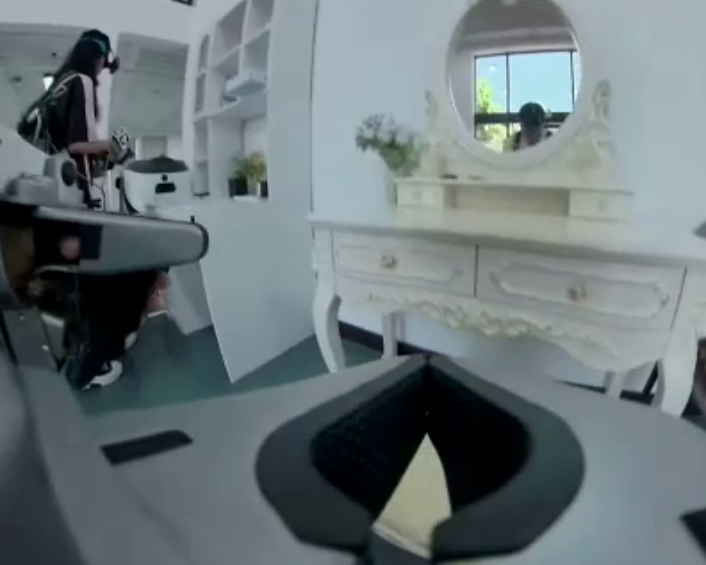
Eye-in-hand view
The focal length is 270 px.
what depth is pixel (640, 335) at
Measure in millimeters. 319 millimeters
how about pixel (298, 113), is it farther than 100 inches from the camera no
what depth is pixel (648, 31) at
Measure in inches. 9.9 inches
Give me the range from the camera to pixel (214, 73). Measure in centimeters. 133.8 centimeters
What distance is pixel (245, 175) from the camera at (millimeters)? 1595 millimeters
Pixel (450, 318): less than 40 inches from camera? yes
